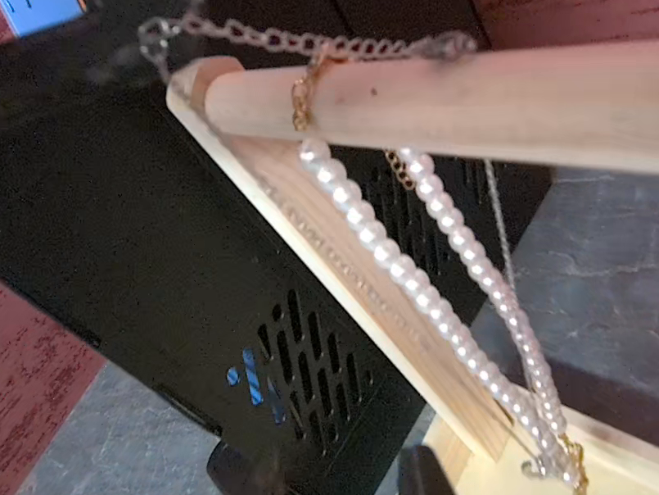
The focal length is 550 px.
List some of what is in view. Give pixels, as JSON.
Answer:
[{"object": "necklace", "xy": [412, 282]}]

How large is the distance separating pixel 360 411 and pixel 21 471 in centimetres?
46.4

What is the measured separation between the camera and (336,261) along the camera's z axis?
213mm

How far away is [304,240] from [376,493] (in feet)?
0.647

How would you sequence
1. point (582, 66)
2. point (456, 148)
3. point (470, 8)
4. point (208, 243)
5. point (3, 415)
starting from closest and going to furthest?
point (582, 66)
point (456, 148)
point (208, 243)
point (470, 8)
point (3, 415)

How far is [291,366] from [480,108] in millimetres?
207

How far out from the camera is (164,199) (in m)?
0.214

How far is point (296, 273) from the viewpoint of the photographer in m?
0.267

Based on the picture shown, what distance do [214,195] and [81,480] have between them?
0.377m

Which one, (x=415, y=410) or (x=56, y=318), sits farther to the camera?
(x=415, y=410)

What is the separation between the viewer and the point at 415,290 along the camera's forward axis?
0.526ft

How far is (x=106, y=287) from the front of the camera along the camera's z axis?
20.9 centimetres

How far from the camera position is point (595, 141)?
81mm

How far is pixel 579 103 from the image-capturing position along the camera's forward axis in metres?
0.080

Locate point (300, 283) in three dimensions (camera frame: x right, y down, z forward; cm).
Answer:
(-1.4, 1.4, 27.1)

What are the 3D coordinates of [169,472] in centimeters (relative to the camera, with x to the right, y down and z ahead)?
(-12.1, 15.5, 44.8)

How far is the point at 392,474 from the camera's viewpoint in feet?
1.125

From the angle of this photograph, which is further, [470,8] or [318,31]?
[470,8]
